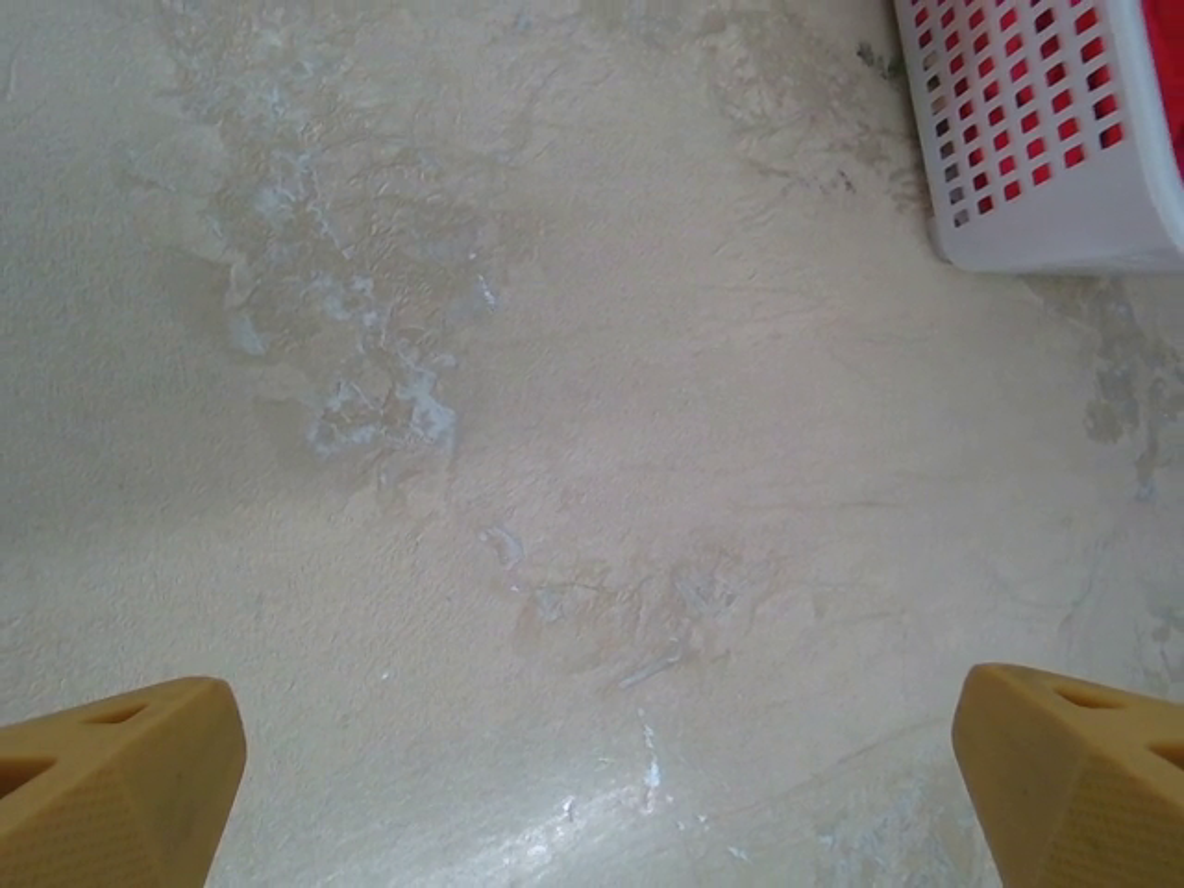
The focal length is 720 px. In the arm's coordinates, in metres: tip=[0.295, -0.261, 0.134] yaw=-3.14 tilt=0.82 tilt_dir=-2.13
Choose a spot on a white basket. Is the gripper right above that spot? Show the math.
White basket: pixel (1042, 121)
Spot straight below the gripper: (374, 644)
Gap right in the picture ≈ 0.218 m
Gap up in the picture ≈ 0.190 m
Picture right, in the arm's axes = (cos(yaw), sin(yaw)) = (cos(-3.14), sin(-3.14)) = (-1.000, -0.002)
Picture up, in the arm's axes = (-sin(yaw), cos(yaw)) = (0.002, -1.000)
Move = gap right × picture right + gap up × picture up = 0.218 × (-1.000, -0.002) + 0.190 × (0.002, -1.000) = (-0.218, -0.190) m
Goal = tip + move = (0.295, -0.261) + (-0.218, -0.190) = (0.077, -0.451) m
Distance to move = √((-0.218)² + (-0.190)²) = 0.289 m
Lined up (within 0.02 m)? 0.289 ≥ 0.02, so no
